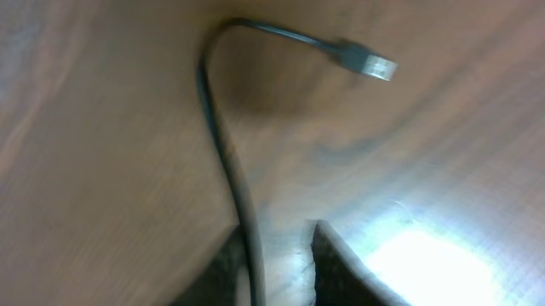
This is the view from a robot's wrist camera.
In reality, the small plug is 1.6cm wide.
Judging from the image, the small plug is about 3.9cm long.
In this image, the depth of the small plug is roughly 17.6cm.
